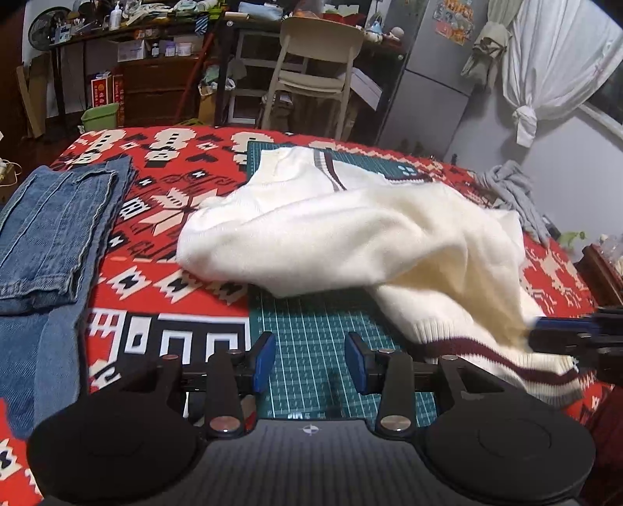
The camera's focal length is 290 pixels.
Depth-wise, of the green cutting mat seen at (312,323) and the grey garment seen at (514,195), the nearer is the green cutting mat.
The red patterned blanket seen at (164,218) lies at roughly 10.3 in from the camera.
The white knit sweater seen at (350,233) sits 7.7 in from the camera.
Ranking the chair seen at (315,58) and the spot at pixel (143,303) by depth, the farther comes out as the chair seen at (315,58).
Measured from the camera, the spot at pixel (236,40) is 50.6 in away.
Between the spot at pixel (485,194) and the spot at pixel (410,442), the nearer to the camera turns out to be the spot at pixel (410,442).
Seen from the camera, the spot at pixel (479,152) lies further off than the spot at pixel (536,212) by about 40.1 in.
